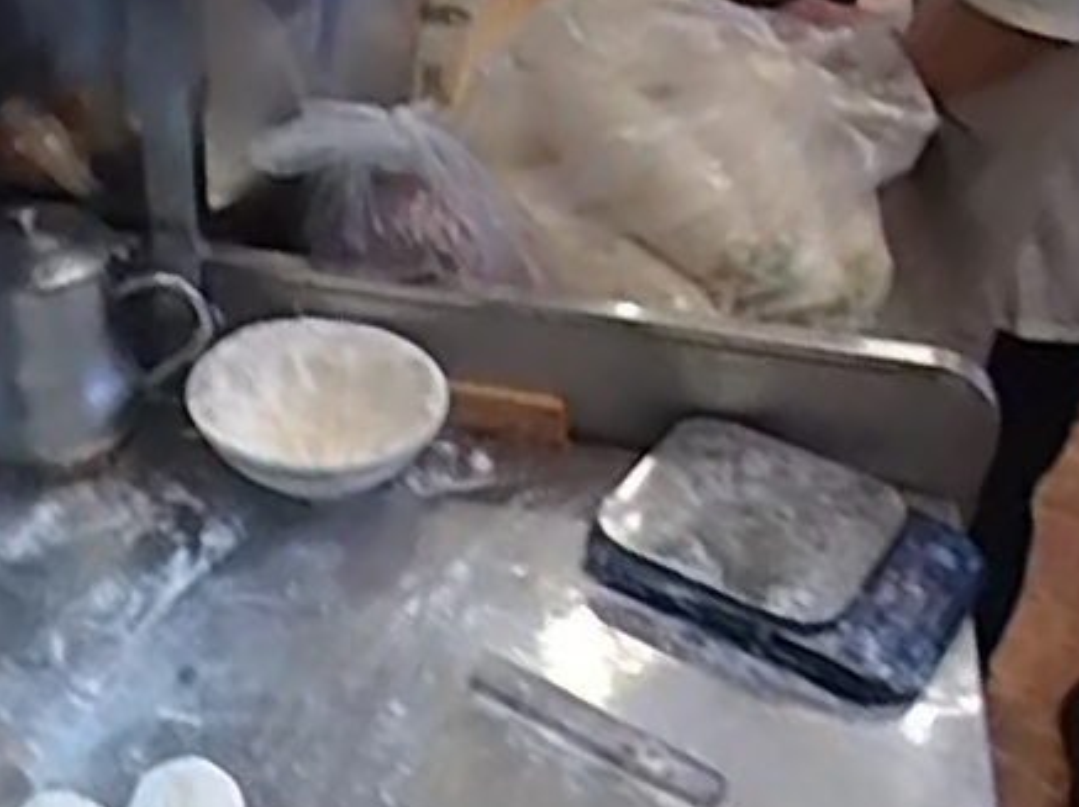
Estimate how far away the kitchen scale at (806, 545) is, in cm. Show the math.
Endpoints: (624, 475), (957, 634)
Real size: about 21.7 cm
Size in pixels = sqrt((957 - 624)^2 + (634 - 475)^2) = 369 px
Focal length: about 1530 px
Distance from the camera = focal length * real size / size in pixels = 1530 * 21.7 / 369 = 90.0 cm
